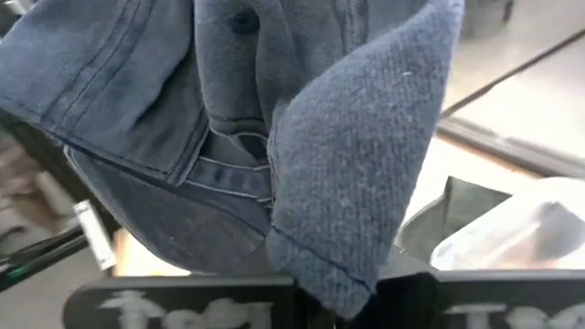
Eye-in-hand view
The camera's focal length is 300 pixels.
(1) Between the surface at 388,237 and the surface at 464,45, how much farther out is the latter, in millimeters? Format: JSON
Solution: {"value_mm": 2947}
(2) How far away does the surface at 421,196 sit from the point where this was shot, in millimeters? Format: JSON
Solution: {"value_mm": 535}
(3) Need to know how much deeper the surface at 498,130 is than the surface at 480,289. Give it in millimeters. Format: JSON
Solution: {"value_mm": 1861}
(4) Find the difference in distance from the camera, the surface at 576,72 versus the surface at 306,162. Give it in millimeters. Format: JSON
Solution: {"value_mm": 2070}
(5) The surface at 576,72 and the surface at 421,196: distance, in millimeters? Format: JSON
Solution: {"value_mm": 2541}
